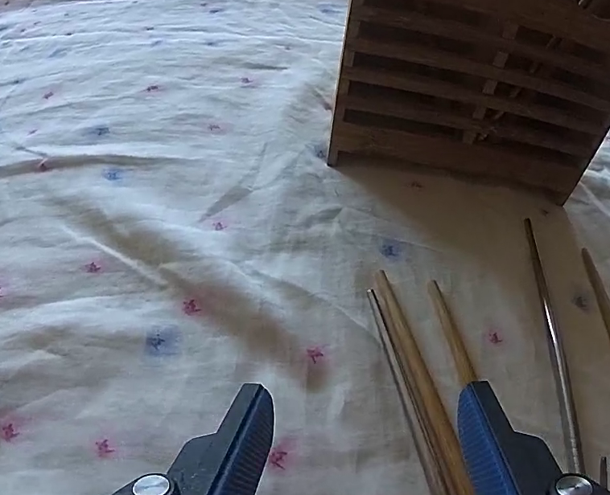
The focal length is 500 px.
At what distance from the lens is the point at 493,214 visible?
9.55 inches

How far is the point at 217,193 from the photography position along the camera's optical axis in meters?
0.23

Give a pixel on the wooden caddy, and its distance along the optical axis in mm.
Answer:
(490, 63), 204 mm

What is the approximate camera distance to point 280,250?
0.21 meters

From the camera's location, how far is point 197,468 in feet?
0.27

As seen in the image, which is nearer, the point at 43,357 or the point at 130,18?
the point at 43,357

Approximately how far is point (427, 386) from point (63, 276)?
0.15 m

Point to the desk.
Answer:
(80, 127)

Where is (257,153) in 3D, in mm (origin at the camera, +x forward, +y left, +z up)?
(254, 25, 49)

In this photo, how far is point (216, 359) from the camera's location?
0.17 meters

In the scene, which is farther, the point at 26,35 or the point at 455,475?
the point at 26,35

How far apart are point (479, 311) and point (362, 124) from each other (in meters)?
0.11

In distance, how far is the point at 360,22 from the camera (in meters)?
0.20

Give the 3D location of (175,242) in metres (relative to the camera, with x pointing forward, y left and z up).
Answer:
(0.206, 0.055, 0.002)

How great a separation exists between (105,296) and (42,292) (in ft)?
0.09

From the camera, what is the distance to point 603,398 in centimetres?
17.5

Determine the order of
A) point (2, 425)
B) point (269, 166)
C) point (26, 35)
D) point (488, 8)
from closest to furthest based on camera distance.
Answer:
point (2, 425)
point (488, 8)
point (269, 166)
point (26, 35)

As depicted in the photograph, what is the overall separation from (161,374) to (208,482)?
9.4 cm

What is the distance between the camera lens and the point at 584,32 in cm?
18.3
